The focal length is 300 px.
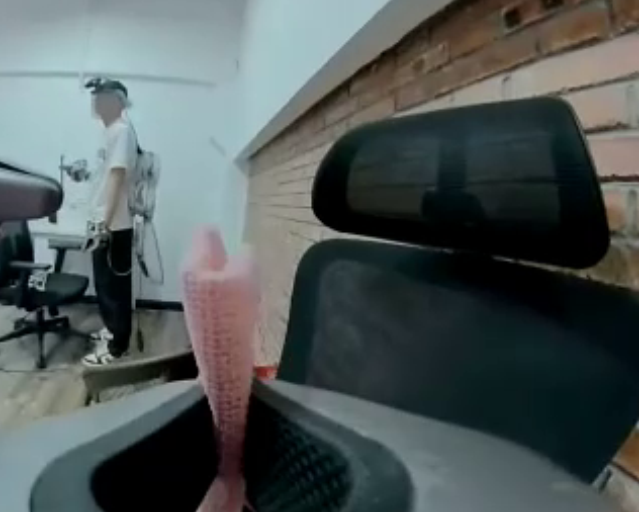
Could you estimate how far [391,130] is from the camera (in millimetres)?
420

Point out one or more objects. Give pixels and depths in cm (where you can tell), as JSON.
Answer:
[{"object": "person", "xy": [110, 219], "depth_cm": 152.9}, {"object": "pink cloth", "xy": [227, 355]}]

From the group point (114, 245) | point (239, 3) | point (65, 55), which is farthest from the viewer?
point (239, 3)

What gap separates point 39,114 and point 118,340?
2442 mm

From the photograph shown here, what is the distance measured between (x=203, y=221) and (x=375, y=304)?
2621mm

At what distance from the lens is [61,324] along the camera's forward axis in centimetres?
168.2

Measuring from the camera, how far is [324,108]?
1.15 m

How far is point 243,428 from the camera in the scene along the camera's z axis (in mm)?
100

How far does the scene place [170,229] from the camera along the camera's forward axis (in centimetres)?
267.4

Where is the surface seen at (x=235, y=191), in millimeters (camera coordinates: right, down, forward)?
(-783, -617, 2777)

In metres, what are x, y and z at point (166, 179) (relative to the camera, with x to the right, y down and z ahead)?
(-1.432, -0.732, 2.580)

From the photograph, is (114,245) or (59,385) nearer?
(59,385)

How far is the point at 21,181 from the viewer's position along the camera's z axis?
121 mm

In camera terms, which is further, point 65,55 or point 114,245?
point 65,55

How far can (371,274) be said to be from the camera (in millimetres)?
509

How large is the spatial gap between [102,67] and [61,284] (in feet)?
7.24

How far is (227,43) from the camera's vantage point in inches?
100.89

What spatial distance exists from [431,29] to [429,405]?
0.71 m
